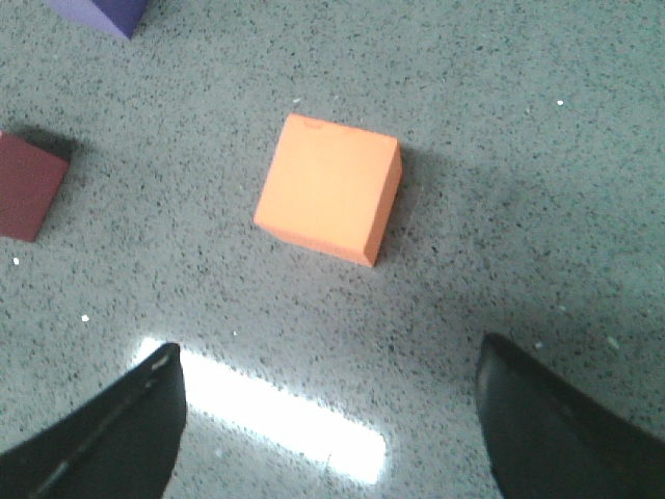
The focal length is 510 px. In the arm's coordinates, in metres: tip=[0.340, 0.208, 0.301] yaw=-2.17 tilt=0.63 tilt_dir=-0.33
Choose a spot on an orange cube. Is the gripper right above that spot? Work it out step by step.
Orange cube: pixel (336, 174)
Going straight down, the gripper lands at: (401, 369)
Error right in the picture ~ -0.024 m
Error up in the picture ~ 0.095 m
Picture right, in the arm's axes = (cos(yaw), sin(yaw)) = (cos(-2.17), sin(-2.17)) = (-0.564, -0.826)
Picture up, in the arm's axes = (-sin(yaw), cos(yaw)) = (0.826, -0.564)
Move = error right * picture right + error up * picture up = -0.024 * (-0.564, -0.826) + 0.095 * (0.826, -0.564) = (0.092, -0.034) m
New position = tip + move = (0.340, 0.208) + (0.092, -0.034) = (0.432, 0.174) m
Distance to move = sqrt(0.092**2 + (-0.034)**2) = 0.098 m
Lined up (within 0.02 m)? 0.098 >= 0.02, so no
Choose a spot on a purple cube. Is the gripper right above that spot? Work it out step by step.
Purple cube: pixel (116, 18)
Going straight down, the gripper lands at: (401, 369)
Error right in the picture ~ -0.173 m
Error up in the picture ~ 0.227 m
Picture right, in the arm's axes = (cos(yaw), sin(yaw)) = (cos(-2.17), sin(-2.17)) = (-0.564, -0.826)
Picture up, in the arm's axes = (-sin(yaw), cos(yaw)) = (0.826, -0.564)
Move = error right * picture right + error up * picture up = -0.173 * (-0.564, -0.826) + 0.227 * (0.826, -0.564) = (0.285, 0.015) m
New position = tip + move = (0.340, 0.208) + (0.285, 0.015) = (0.625, 0.223) m
Distance to move = sqrt(0.285**2 + 0.015**2) = 0.285 m
Lined up (within 0.02 m)? 0.285 >= 0.02, so no
